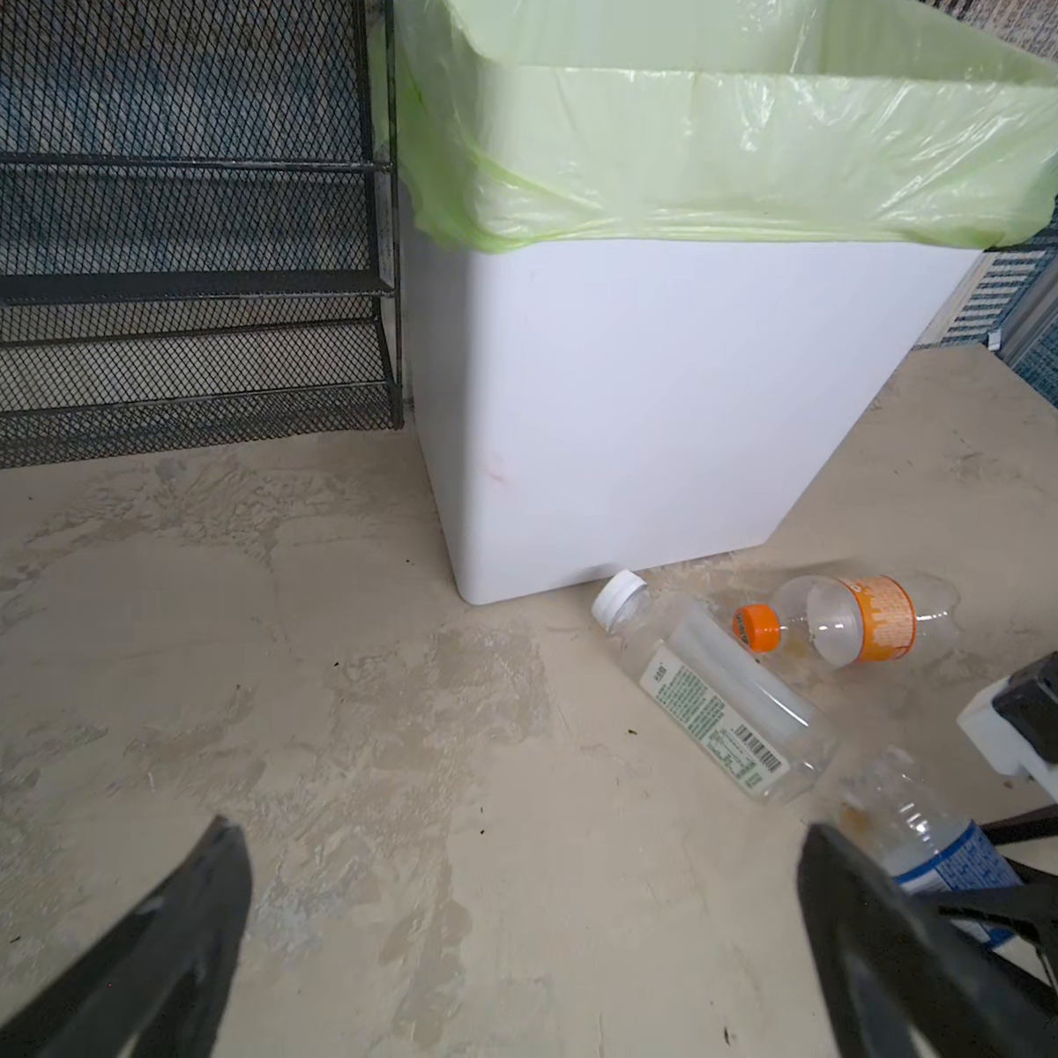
**Estimate the camera-relative 3D coordinates of the bottle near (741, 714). Units: centimetres. Axes: x right, y down, z forward.**
(12.7, 11.0, 34.3)

